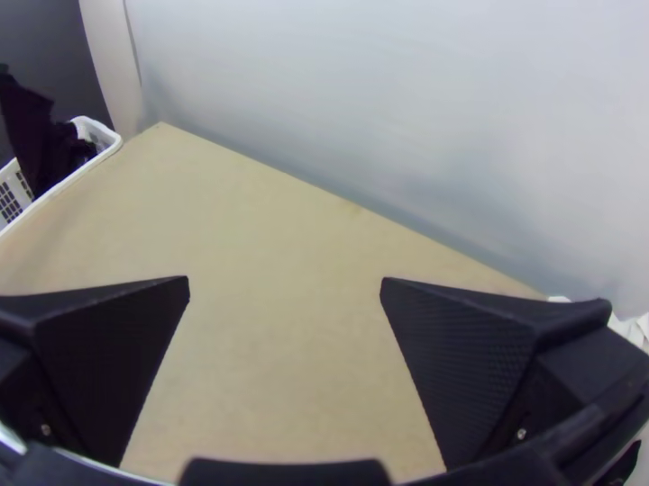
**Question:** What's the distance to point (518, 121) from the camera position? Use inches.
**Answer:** 15.7

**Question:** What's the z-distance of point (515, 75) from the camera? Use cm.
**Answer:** 35.2

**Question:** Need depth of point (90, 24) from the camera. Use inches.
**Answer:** 32.8

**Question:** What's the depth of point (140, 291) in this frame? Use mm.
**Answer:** 71

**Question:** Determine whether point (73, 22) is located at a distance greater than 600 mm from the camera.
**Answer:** Yep.

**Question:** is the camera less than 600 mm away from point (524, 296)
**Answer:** Yep.

